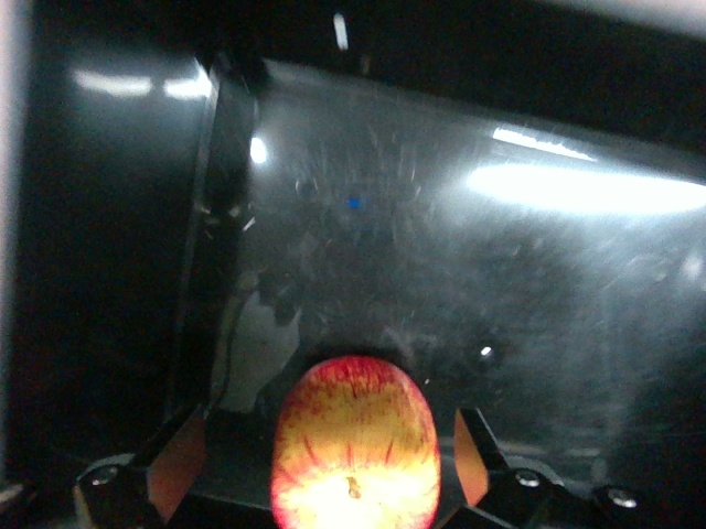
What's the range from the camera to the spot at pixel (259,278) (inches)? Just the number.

7.8

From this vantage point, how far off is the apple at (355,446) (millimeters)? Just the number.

146

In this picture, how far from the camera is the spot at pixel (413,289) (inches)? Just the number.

7.7

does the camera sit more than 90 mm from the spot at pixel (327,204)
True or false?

True

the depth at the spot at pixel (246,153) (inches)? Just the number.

7.3

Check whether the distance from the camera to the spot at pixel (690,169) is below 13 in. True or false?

True

